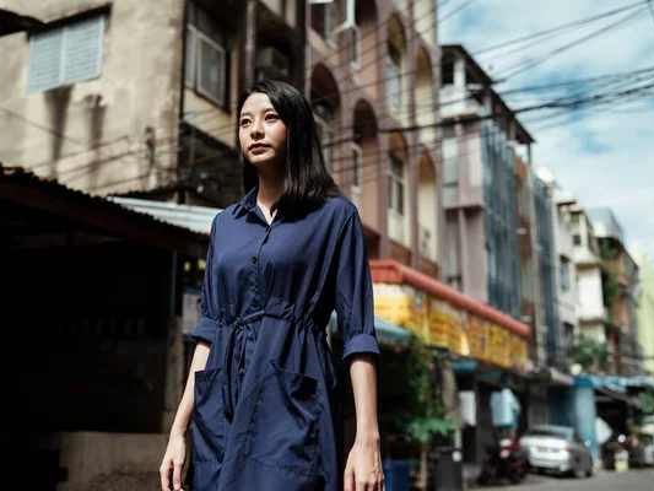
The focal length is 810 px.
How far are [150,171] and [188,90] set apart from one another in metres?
1.52

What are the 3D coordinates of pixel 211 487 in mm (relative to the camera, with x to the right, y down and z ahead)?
(-268, 563, 1888)

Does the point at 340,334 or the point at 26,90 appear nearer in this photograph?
the point at 340,334

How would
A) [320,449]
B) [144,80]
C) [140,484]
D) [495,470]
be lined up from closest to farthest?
[320,449], [140,484], [144,80], [495,470]

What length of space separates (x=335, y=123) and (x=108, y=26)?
19.4ft

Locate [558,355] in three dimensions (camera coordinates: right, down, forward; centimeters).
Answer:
(991, 469, 3485)

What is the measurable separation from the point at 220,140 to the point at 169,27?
6.25 ft

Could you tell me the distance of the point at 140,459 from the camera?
8.65m

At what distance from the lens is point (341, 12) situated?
711 inches

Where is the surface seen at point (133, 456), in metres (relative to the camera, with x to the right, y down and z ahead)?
(-2.04, 2.22, 8.56)

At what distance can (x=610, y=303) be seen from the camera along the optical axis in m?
45.3

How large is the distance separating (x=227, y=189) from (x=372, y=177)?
667 centimetres

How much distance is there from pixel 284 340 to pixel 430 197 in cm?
2162

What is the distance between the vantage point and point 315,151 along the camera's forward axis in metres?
2.18

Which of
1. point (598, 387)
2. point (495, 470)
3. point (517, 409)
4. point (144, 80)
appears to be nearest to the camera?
point (144, 80)

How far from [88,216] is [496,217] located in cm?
2259

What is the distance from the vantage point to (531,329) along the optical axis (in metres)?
31.7

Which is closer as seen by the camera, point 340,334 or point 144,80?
point 340,334

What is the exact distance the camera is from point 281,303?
1.97m

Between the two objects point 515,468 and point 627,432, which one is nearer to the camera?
point 515,468

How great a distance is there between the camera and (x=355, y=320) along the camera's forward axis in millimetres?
1998

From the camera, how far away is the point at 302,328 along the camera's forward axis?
1965mm

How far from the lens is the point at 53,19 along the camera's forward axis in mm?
13394
